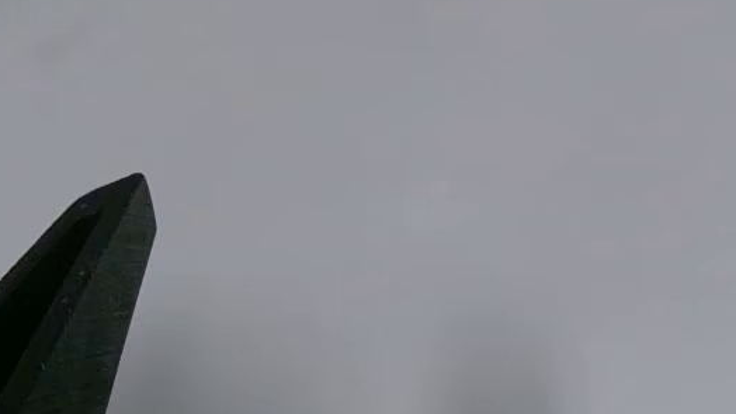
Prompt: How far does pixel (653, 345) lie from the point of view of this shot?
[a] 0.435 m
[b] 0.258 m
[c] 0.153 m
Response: b

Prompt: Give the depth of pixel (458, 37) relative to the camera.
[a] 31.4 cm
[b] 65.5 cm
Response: a

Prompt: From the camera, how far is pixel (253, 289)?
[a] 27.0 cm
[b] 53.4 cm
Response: a

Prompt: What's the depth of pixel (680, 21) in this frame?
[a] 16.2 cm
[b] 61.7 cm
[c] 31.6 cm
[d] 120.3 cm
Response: c

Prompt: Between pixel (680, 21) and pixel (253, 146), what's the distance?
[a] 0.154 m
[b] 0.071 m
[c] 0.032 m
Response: a

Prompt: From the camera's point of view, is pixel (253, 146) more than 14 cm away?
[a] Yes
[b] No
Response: a

